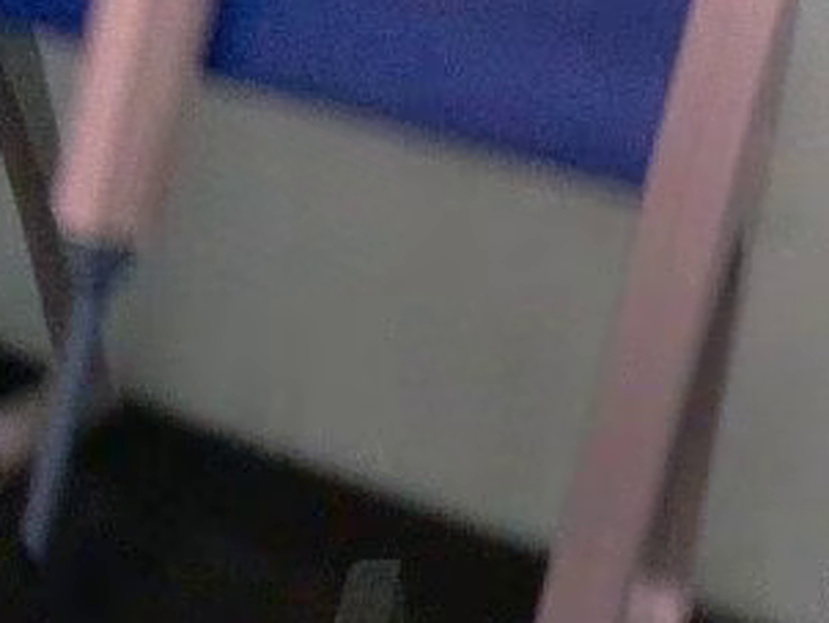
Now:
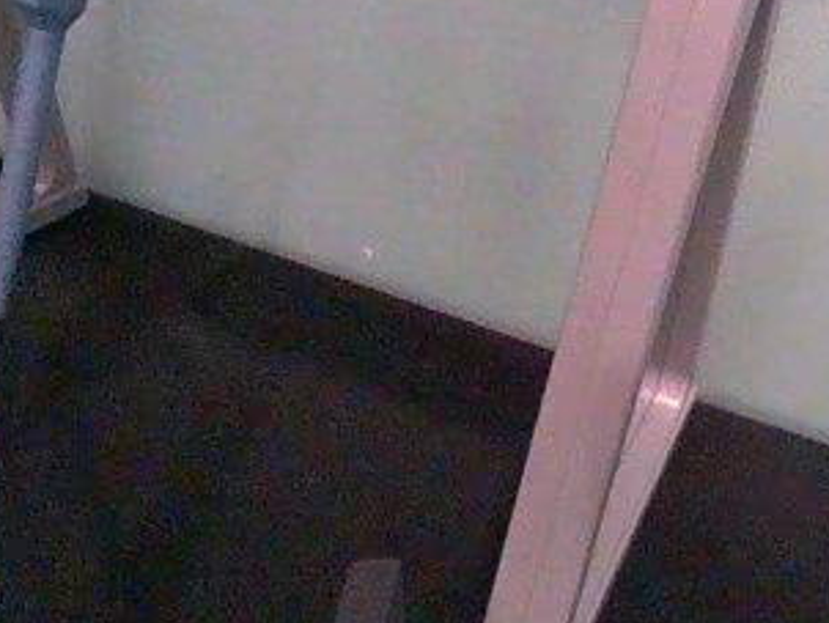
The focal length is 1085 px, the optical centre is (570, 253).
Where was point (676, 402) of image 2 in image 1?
[673, 612]
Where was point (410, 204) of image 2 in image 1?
[424, 414]
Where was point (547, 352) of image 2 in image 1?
[552, 558]
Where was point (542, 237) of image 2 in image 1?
[547, 447]
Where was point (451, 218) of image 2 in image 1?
[462, 428]
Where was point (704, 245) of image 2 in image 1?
[693, 461]
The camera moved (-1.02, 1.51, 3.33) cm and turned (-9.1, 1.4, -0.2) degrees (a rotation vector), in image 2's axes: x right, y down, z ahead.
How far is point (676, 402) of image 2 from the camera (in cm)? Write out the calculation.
Match in image 1: (673, 612)
Lens distortion: small
Corrected for the turn = (673, 612) rotated by (9.1, -1.4, 0.2) degrees = (642, 429)
Shift in x = 642 - 676 = -34 px
Pixels from centre = 642 - 570 = 72 px
Depth = (focal length × move right - pixels from centre × move ahead) / shift = (1085 × (-1.02) - 72 × 3.33) / (-34) = (-1106.7 - 239.76) / (-34) = -1346.46 / (-34) = 39.6 cm
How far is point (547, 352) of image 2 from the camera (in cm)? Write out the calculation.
Match in image 1: (552, 558)
Lens distortion: small
Corrected for the turn = (552, 558) rotated by (9.1, -1.4, 0.2) degrees = (526, 379)
Shift in y = 379 - 352 = 27 px
Pixels from centre = 379 - 253 = 126 px
Depth = (focal length × move down - pixels from centre × move ahead) / shift = (1085 × 1.51 - 126 × 3.33) / 27 = (1638.35 - 419.58) / 27 = 1218.77 / 27 = 45.1 cm
